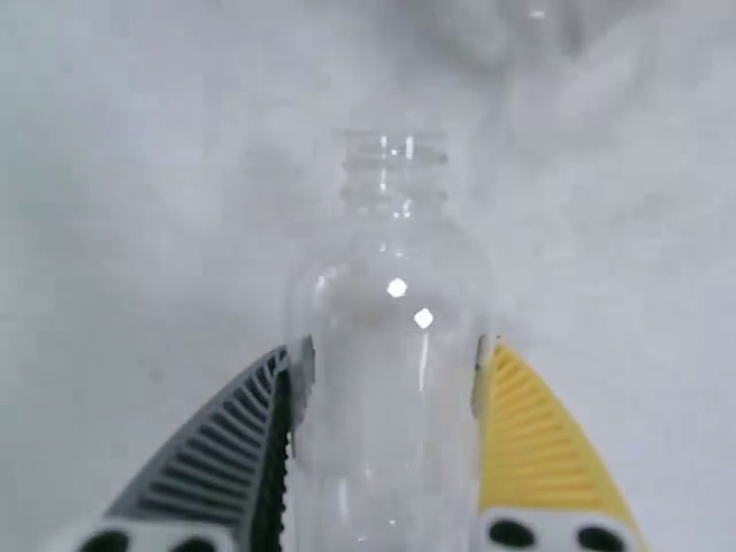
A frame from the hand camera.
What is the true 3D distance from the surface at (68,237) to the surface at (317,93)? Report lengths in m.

Straight line: 0.094 metres.

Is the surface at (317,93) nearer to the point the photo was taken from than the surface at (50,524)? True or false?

True

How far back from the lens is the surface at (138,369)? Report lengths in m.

It's roughly 0.177 metres from the lens.

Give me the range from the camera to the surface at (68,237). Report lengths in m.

The camera is 0.169 metres from the surface at (68,237).

